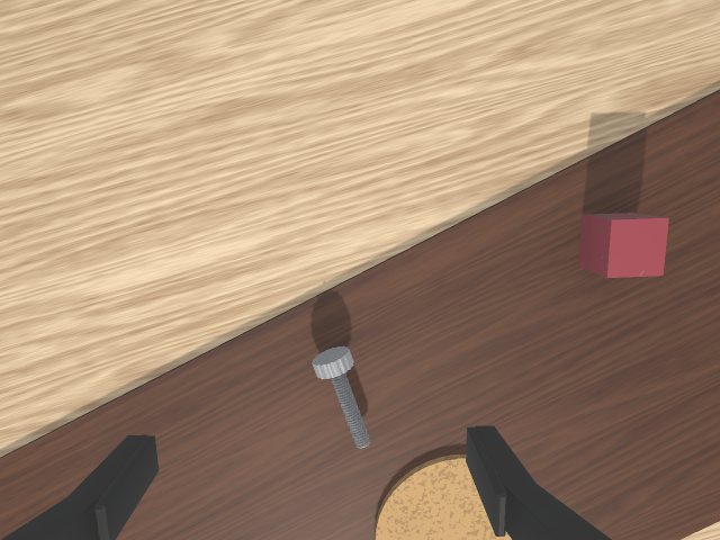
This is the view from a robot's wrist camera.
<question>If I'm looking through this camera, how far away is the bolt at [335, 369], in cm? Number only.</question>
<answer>23.0</answer>
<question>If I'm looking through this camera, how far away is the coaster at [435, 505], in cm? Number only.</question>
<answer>26.5</answer>
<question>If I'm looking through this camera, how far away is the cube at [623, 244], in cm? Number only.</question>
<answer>21.8</answer>
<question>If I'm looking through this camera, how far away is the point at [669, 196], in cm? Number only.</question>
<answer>24.2</answer>
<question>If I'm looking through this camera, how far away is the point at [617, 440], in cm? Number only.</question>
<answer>26.8</answer>
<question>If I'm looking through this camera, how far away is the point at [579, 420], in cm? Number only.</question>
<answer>26.4</answer>
